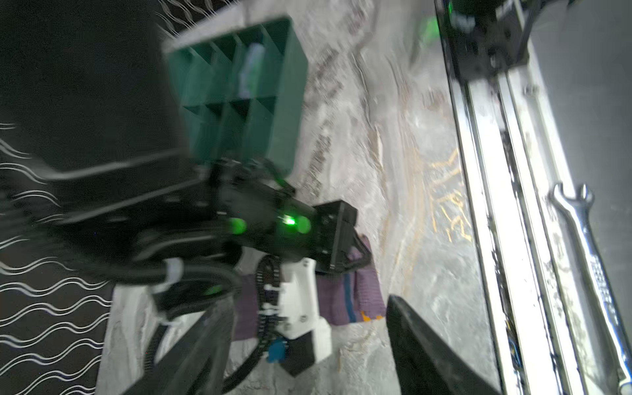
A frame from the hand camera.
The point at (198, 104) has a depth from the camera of 44.9 cm.
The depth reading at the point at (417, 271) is 26.9 cm.
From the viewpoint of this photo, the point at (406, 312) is 8.1 cm away.
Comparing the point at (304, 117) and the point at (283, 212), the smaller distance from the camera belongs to the point at (283, 212).
